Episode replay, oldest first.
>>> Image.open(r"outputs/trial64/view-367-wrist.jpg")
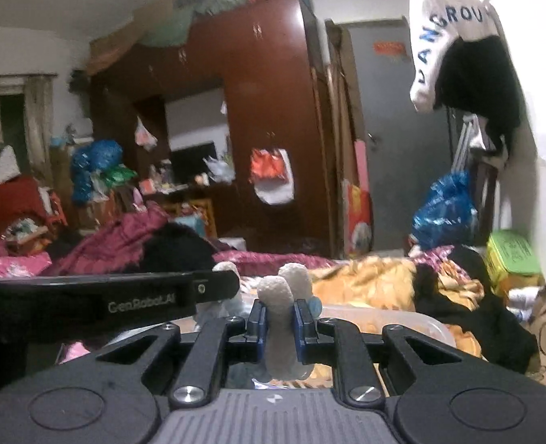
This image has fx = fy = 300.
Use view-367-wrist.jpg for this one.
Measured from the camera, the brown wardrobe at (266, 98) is 7.7 ft away.
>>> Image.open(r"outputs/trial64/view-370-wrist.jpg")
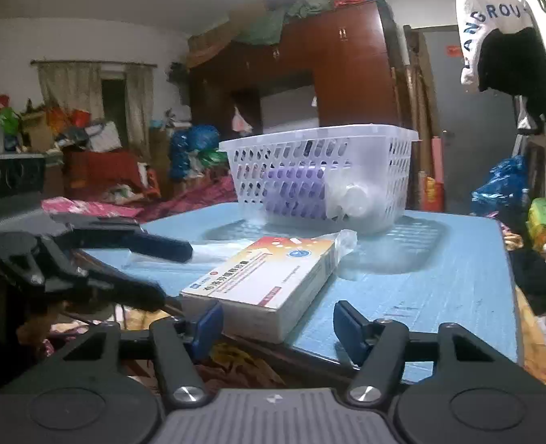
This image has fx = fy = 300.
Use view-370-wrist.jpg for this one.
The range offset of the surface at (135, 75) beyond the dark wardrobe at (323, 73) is 3.0 ft.
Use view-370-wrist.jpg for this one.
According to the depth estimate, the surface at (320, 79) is 8.7 ft from the camera.
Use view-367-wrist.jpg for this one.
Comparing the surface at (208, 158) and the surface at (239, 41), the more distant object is the surface at (208, 158).
